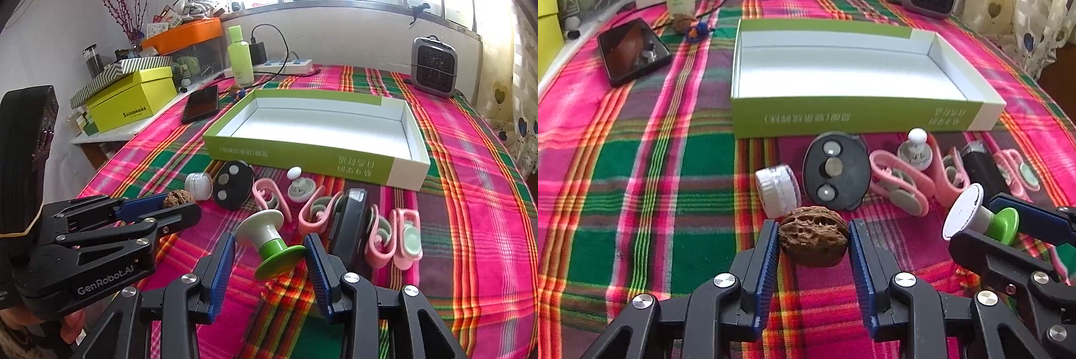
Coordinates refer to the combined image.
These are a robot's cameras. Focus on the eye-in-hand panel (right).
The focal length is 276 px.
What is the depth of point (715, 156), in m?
0.180
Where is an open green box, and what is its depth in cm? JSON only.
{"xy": [858, 117], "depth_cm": 19.4}
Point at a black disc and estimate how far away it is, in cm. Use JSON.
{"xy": [836, 171], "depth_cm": 15.3}
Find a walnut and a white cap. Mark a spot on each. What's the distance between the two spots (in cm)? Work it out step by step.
Walnut: at (813, 241), depth ≈ 10.5 cm
White cap: at (778, 189), depth ≈ 13.9 cm
Difference across the image ≈ 2.4 cm
Depth difference = 13.9 - 10.5 = 3.4 cm
Straight-line distance = sqrt(difference across the image^2 + depth difference^2) = sqrt(2.4^2 + 3.4^2) = 4.2 cm
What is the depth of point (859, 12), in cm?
41.6
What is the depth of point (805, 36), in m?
0.284
